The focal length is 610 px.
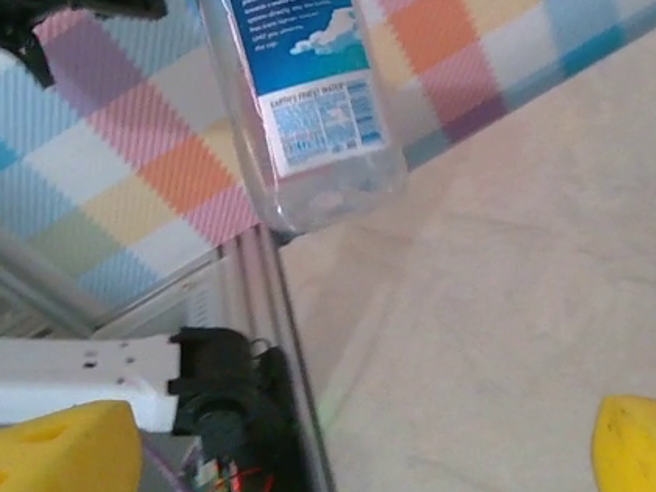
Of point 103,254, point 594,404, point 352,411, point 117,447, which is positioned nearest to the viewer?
point 117,447

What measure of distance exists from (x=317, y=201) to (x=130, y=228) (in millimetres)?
635

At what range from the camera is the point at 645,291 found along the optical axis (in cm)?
50.7

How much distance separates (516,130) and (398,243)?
0.195 meters

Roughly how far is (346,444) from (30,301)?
1.591 feet

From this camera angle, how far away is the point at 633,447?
82 millimetres

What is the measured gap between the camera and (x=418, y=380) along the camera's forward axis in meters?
0.566

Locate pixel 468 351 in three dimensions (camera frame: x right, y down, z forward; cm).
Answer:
(12.7, 9.5, 55.8)

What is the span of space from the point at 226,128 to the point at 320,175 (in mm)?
549

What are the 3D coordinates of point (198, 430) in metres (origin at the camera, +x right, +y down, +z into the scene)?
(-0.102, 0.146, 0.503)

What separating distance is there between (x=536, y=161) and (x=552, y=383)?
0.858 feet

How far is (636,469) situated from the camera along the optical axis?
8.1 cm

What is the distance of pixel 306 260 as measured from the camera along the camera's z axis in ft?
2.442

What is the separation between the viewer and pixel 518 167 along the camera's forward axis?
26.15 inches

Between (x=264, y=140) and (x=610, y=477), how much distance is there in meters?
0.145

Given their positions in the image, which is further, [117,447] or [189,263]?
[189,263]

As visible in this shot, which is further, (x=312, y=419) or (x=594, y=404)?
(x=312, y=419)

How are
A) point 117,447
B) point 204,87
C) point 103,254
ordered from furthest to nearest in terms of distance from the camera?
point 103,254, point 204,87, point 117,447

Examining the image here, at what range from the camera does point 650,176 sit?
1.872 feet

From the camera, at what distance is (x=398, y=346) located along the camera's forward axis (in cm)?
60.0

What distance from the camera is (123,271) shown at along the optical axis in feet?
2.755

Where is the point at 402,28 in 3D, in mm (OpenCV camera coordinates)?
(87, -252, 690)

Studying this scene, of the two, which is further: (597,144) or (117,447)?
(597,144)
